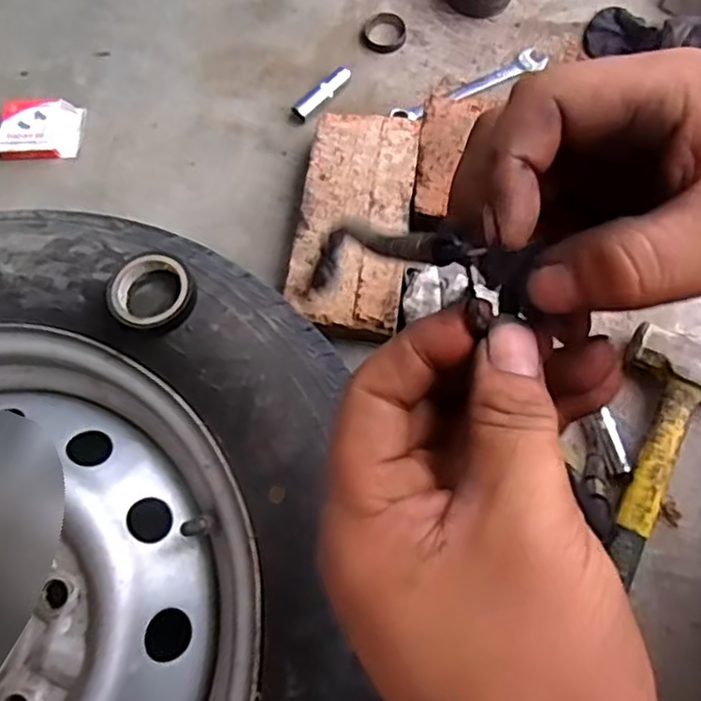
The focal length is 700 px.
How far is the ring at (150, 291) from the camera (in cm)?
49.0
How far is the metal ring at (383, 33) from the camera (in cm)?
81.4
